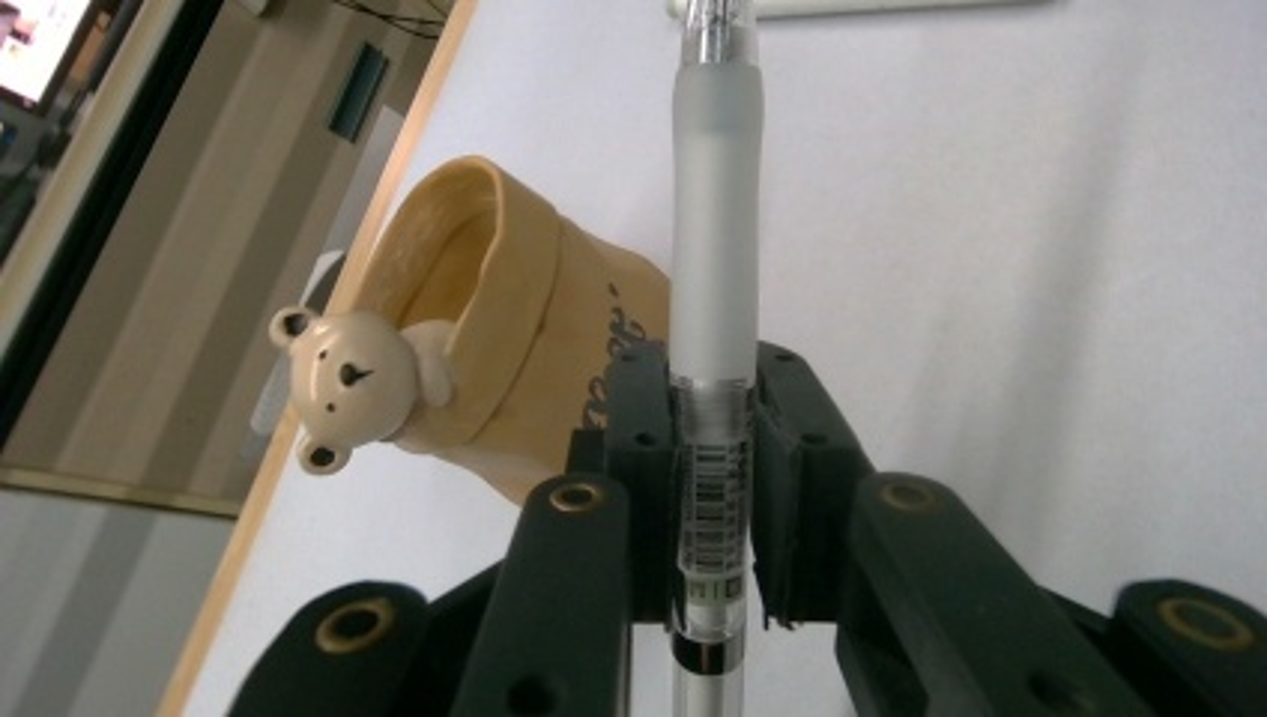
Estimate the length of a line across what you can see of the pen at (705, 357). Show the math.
Real size ~ 1.1 cm
Edges: (670, 357), (753, 358)
Size in the image = sqrt((753 - 670)**2 + (358 - 357)**2) = 83 px
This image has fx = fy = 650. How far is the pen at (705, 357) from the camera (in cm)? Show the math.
Depth = focal length * real size / size in the image = 650 * 1.1 / 83 = 8.6 cm
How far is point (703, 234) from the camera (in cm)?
8.5
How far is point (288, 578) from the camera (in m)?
0.327
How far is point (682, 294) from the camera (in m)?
0.088
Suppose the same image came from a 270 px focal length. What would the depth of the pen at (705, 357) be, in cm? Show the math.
Depth = focal length * real size / size in the image = 270 * 1.1 / 83 = 3.6 cm
